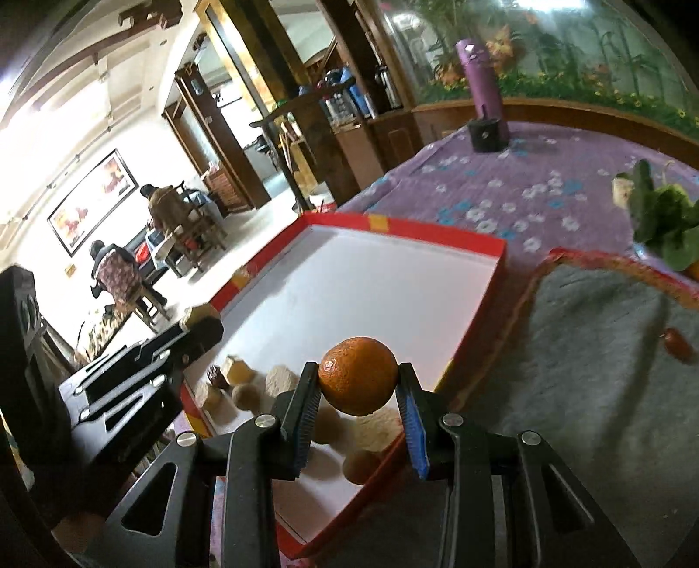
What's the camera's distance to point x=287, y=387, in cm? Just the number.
17.5
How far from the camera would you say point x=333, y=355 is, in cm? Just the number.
10.8
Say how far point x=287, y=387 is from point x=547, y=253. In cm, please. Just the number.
24.2
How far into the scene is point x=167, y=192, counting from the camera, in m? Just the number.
2.243
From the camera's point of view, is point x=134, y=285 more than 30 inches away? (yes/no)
yes
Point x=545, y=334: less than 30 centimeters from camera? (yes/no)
yes
